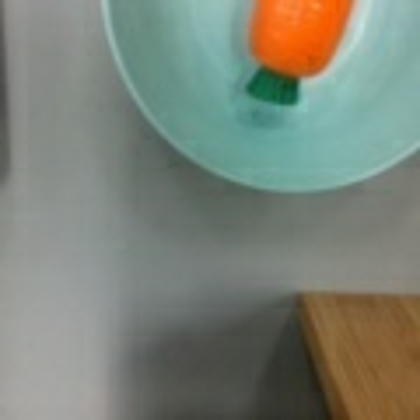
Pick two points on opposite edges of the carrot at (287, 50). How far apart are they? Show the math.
Physical size ~ 2.9 cm
Edges: (252, 49), (332, 53)
Size in the image = sqrt((332 - 252)**2 + (53 - 49)**2) = 80 px
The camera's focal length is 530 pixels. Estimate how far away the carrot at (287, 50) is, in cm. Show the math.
Distance from the camera = focal length * physical size / size in the image = 530 * 2.9 / 80 = 19.2 cm
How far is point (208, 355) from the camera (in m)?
0.270
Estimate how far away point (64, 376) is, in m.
0.269
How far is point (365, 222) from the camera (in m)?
0.251
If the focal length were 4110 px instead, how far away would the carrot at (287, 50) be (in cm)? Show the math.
Distance from the camera = focal length * physical size / size in the image = 4110 * 2.9 / 80 = 149.0 cm
